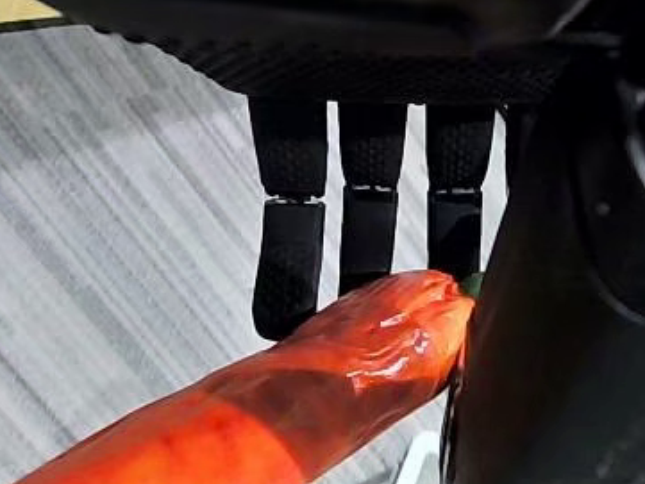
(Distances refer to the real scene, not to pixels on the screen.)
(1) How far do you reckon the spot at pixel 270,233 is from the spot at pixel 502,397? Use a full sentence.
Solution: The 3D distance between the spot at pixel 270,233 and the spot at pixel 502,397 comes to 0.102 m.
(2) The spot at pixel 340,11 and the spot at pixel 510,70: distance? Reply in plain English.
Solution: Straight-line distance, the spot at pixel 340,11 to the spot at pixel 510,70: 0.031 m.
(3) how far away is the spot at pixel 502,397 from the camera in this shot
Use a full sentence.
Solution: Seen from the camera, the spot at pixel 502,397 lies at a depth of 0.060 m.
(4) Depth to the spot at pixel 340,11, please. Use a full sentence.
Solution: The spot at pixel 340,11 lies at roughly 0.054 m from the camera.
